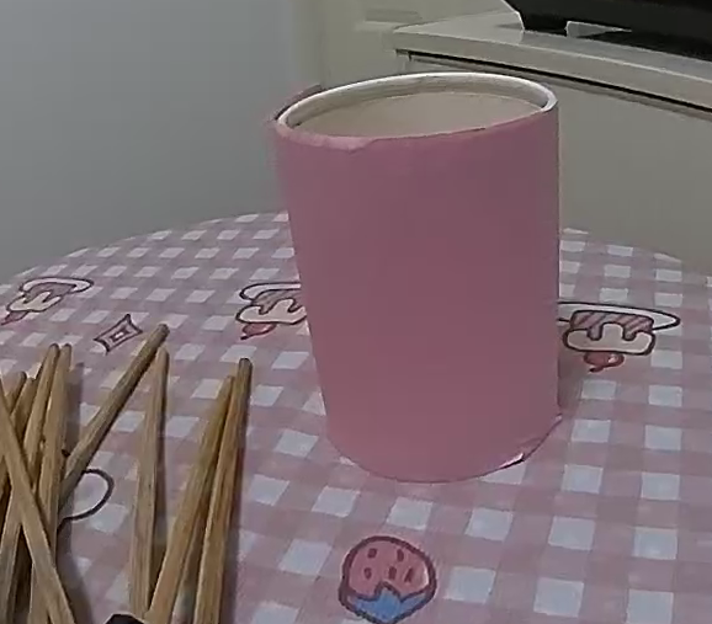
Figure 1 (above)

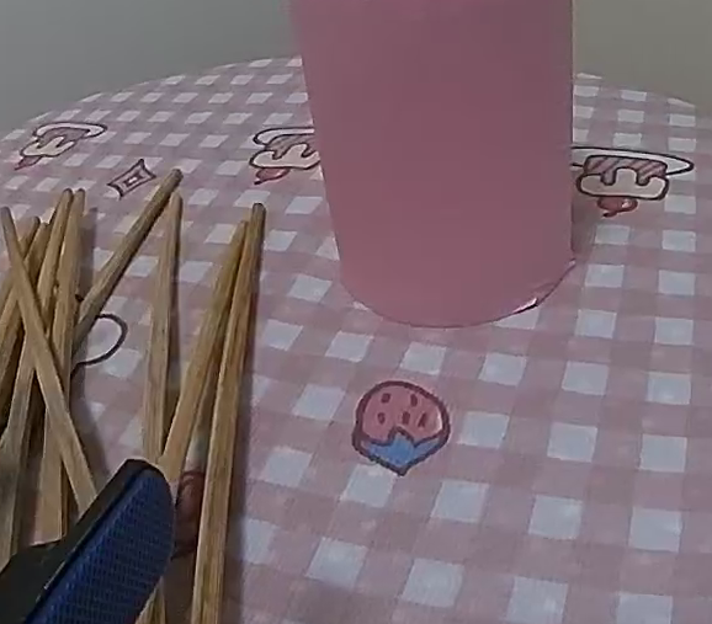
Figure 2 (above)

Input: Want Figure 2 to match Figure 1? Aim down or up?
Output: up
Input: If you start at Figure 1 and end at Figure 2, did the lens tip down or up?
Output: down
